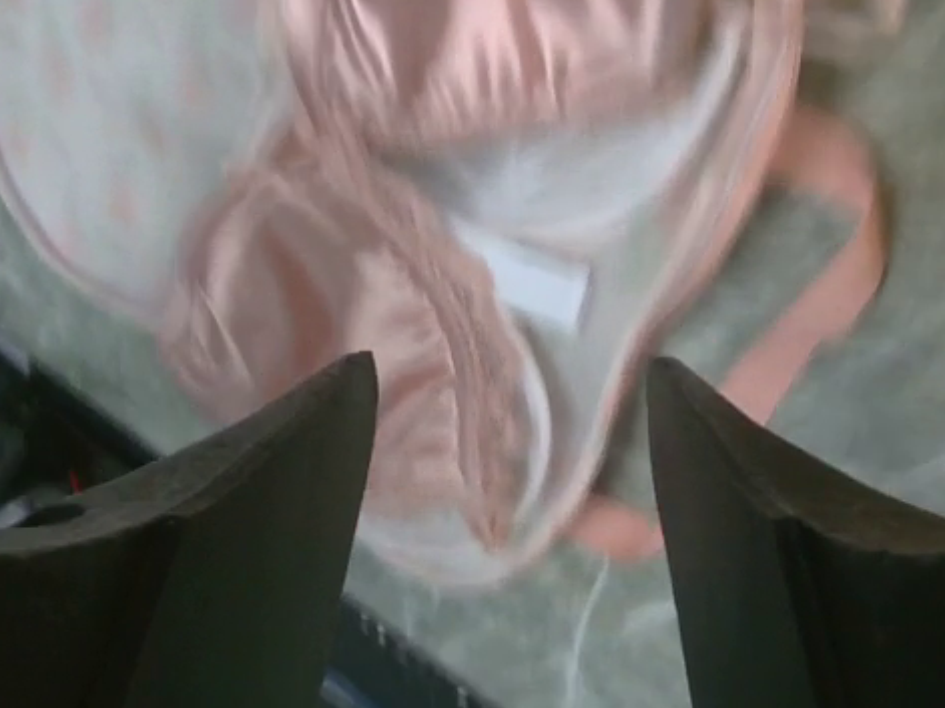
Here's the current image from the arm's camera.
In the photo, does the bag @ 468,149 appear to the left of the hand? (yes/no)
Yes.

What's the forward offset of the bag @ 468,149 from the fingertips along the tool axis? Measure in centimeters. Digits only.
12.1

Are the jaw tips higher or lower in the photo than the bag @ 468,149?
Lower.

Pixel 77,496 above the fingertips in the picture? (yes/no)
No.

